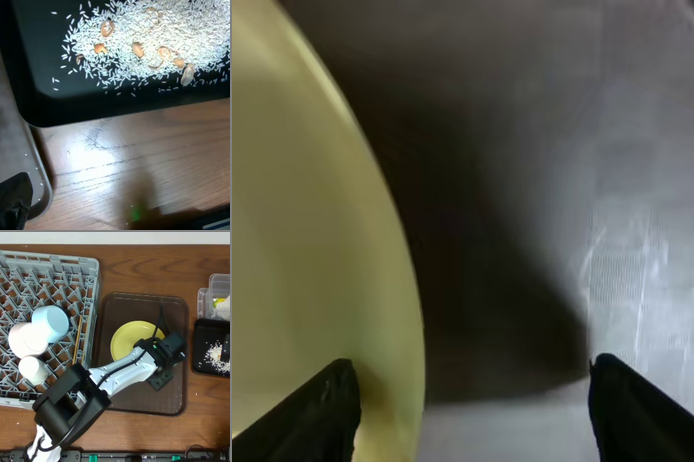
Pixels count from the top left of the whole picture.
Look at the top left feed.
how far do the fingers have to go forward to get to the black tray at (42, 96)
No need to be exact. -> About 17 centimetres along the axis.
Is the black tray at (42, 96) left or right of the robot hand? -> It's left for the black tray at (42, 96).
